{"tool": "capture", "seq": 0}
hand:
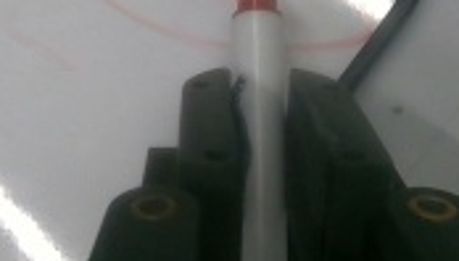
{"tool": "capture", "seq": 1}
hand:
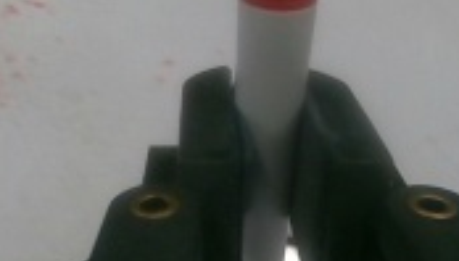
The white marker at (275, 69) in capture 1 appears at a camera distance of 8.6 cm.
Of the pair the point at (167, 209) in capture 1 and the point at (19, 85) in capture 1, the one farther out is the point at (19, 85) in capture 1.
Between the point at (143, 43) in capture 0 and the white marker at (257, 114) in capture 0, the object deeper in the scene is the point at (143, 43) in capture 0.
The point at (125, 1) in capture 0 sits 13.3 cm from the camera.
